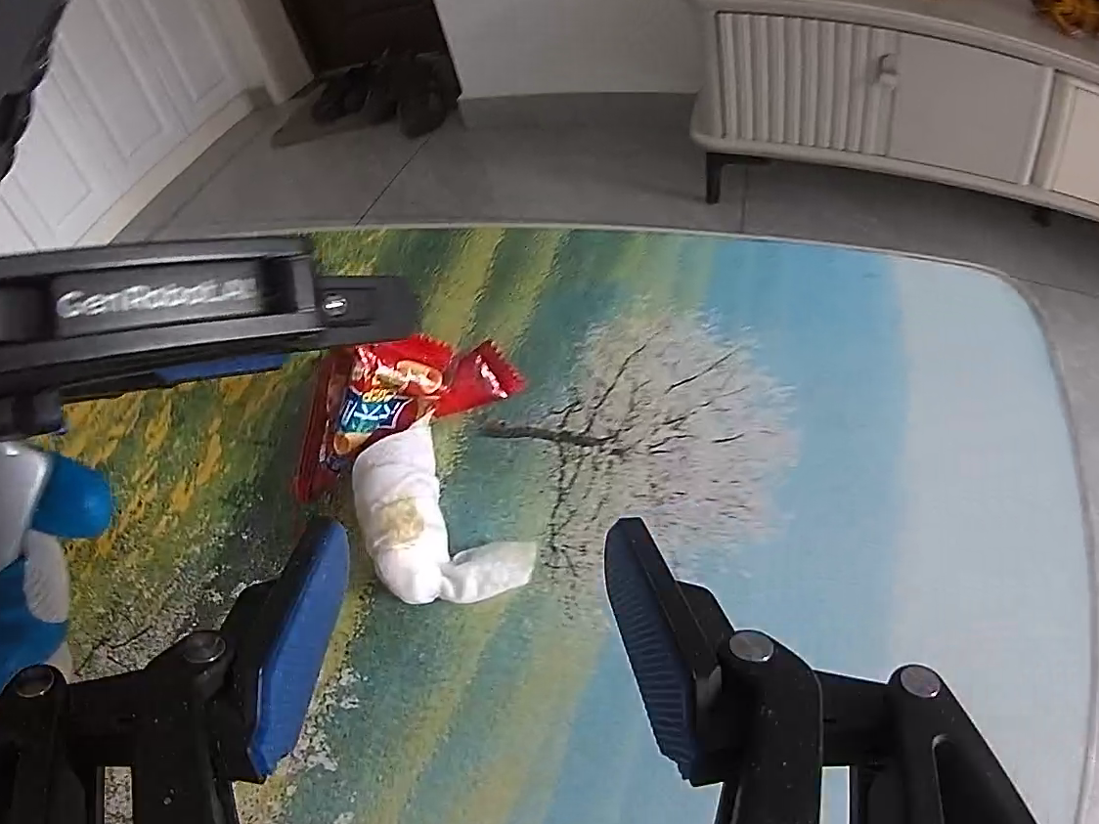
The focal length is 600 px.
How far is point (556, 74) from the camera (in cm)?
123.6
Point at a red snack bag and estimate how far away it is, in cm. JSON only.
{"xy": [483, 375], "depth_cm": 24.4}
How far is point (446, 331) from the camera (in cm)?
28.6
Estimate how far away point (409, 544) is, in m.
0.186
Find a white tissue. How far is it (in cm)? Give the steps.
Position in the image: (396, 468)
Opposite edges: (362, 451), (488, 598)
Apparent size = √((488 - 362)² + (598 - 451)²) = 194 px
Physical size ≈ 6.7 cm
Distance = focal length · physical size / apparent size = 600 · 6.7 / 194 = 20.7 cm
